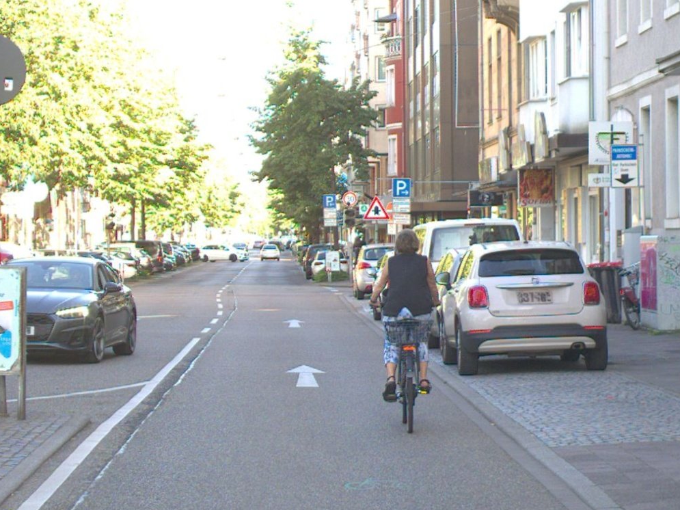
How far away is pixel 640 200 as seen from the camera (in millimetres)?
45823

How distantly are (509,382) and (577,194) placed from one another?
28902mm

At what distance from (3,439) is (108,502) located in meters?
3.75

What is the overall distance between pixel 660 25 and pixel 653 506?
94.3 feet

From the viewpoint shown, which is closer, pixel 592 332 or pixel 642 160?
pixel 592 332

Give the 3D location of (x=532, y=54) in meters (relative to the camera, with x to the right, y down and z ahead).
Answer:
(5.38, -5.56, 65.24)

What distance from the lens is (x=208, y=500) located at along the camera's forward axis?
14.3 meters

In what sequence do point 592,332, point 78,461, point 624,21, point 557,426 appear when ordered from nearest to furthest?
point 78,461 < point 557,426 < point 592,332 < point 624,21

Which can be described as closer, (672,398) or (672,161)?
(672,398)

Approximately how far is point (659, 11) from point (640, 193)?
15.1 feet

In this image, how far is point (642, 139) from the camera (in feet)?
140

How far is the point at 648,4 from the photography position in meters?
45.1

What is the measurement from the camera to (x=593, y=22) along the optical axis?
49.6 m

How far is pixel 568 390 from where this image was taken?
24747 mm

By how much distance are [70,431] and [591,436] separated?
4191 millimetres

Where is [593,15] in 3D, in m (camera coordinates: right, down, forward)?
(5.39, -5.06, 49.74)

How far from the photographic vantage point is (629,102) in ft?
151

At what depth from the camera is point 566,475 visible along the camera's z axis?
53.9 feet

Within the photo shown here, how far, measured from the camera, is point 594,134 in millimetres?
47823

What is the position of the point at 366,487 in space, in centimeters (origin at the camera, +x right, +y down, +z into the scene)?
(18, 150, 1524)

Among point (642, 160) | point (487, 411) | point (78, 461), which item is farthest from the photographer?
point (642, 160)

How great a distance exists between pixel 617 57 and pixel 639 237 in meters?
3.74

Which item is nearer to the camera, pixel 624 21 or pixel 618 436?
pixel 618 436
